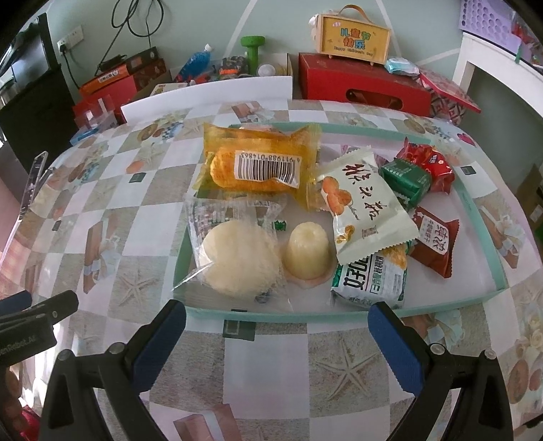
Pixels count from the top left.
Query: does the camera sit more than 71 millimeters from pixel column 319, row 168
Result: yes
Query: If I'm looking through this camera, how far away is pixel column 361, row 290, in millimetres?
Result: approximately 128 millimeters
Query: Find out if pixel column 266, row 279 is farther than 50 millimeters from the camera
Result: yes
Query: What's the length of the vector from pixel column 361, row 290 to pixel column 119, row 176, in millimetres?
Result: approximately 331 millimeters
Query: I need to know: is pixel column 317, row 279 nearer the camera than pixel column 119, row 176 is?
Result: yes
